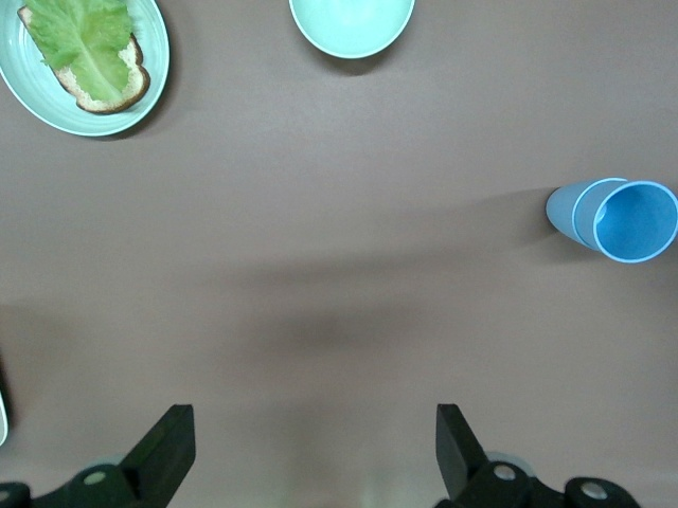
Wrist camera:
lateral and vertical fingertip move to the slate-blue cup located at (567, 210)	0.27 metres to the right and 0.09 metres up
lateral and vertical fingertip move to the green bowl located at (352, 23)	0.02 metres to the right and 0.30 metres up
the slate-blue cup located at (567, 210) ahead of fingertips along the gripper's axis	0.31 metres
the green bowl located at (352, 23) approach depth from fingertips	0.33 metres
